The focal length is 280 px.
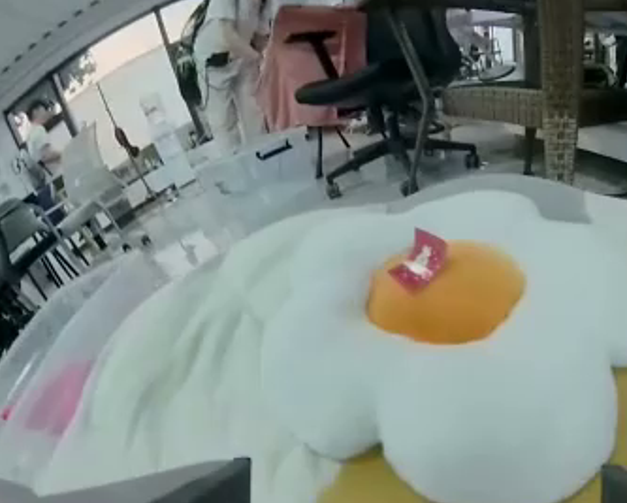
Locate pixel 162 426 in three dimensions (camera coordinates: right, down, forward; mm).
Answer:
(-164, 161, 257)

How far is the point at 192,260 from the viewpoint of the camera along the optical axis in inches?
50.95

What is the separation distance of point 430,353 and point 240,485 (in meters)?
0.137

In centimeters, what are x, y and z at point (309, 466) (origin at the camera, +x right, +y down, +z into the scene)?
(-1.3, 15.1, 17.3)

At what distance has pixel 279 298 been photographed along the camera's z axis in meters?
0.328

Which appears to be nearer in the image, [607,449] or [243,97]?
[607,449]

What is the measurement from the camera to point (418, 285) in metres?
0.204

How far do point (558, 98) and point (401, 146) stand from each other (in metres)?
0.857

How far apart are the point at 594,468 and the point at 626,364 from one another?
8.9cm

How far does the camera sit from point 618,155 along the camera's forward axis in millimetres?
541

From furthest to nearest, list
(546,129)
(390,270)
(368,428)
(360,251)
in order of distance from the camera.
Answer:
1. (546,129)
2. (360,251)
3. (390,270)
4. (368,428)

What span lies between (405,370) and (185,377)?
0.787 ft

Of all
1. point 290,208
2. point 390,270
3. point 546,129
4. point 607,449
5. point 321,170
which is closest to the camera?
point 607,449

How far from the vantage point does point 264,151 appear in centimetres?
133.1

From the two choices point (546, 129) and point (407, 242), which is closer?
point (407, 242)

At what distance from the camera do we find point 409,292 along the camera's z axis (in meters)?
0.206

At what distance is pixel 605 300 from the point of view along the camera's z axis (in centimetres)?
12.6

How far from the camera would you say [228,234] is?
1.383 m

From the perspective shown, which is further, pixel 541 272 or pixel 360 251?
pixel 360 251

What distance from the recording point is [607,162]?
77.1 centimetres

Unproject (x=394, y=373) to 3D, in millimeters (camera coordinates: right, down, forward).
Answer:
(51, 81, 172)

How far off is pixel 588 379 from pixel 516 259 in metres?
0.116

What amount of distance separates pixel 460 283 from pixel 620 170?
48.05 inches
